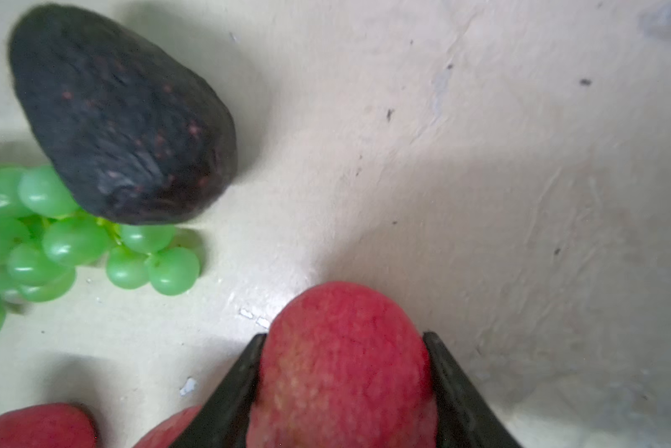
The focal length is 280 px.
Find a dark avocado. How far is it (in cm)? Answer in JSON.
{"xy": [132, 125], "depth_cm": 8.0}
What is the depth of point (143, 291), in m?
0.138
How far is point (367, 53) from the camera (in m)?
0.112
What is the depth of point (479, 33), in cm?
10.4
